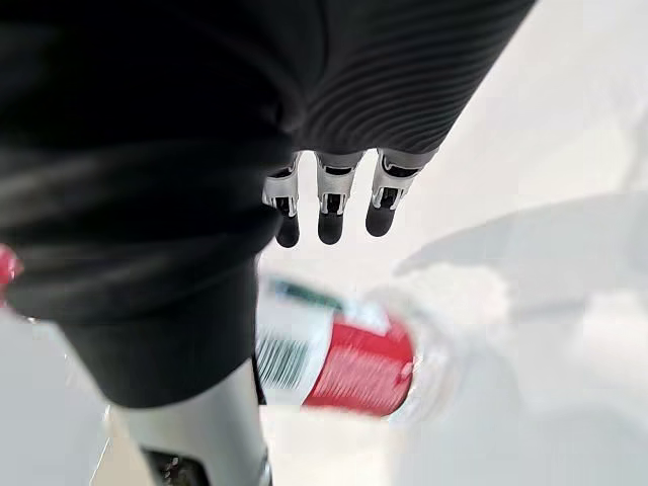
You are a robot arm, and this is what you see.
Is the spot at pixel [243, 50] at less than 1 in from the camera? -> no
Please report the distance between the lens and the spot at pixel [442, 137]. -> 81 mm
